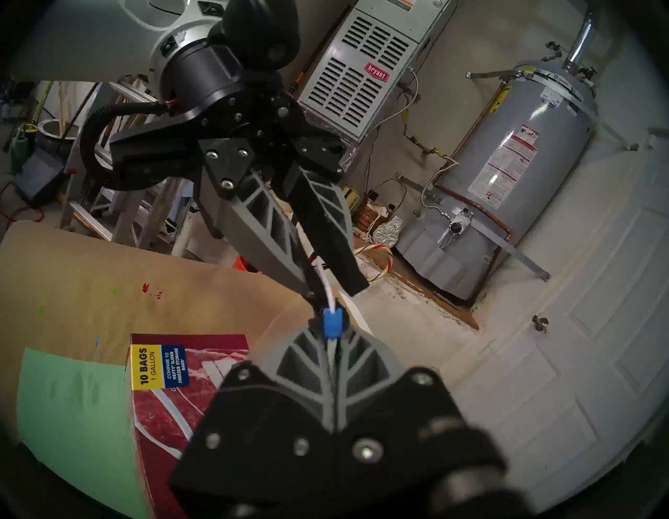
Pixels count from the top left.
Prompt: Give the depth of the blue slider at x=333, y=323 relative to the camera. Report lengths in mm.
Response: Depth: 110 millimetres.

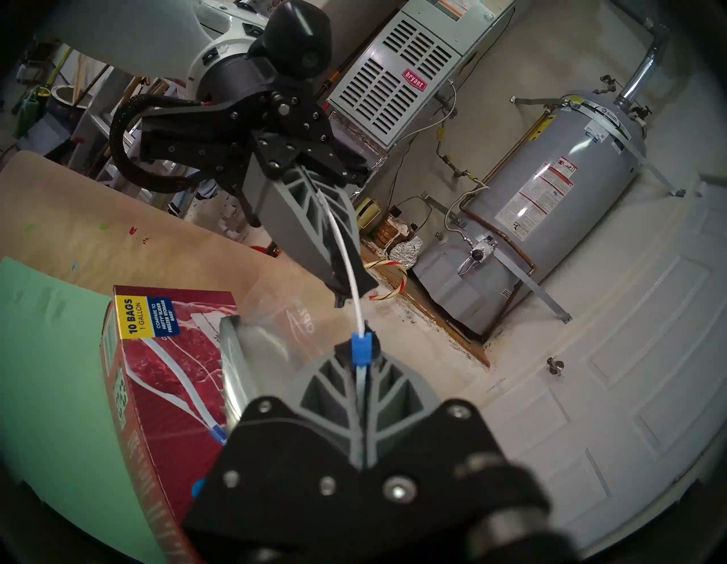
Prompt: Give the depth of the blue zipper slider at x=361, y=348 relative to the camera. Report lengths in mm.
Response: Depth: 106 millimetres.

